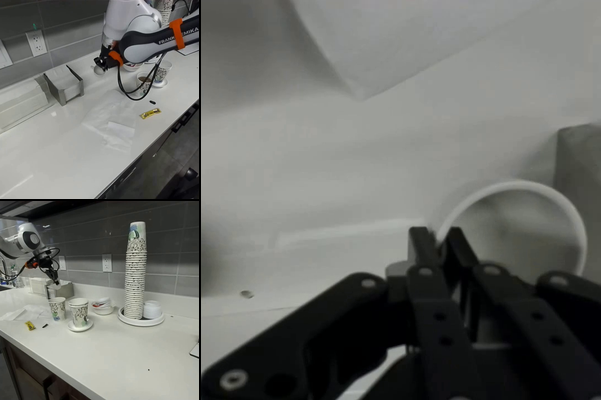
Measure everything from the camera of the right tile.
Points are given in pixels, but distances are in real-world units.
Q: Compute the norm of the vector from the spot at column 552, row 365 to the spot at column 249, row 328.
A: 17.9 inches
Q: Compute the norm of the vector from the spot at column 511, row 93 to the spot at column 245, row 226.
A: 10.3 inches
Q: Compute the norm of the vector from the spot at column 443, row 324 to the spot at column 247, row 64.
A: 9.8 inches
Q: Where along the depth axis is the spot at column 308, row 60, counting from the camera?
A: 11.0 inches
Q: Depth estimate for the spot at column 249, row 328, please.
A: 18.4 inches
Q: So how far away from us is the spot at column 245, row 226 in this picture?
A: 14.9 inches
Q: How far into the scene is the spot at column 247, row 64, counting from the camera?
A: 10.9 inches
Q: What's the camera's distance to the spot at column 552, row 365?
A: 3.2 inches
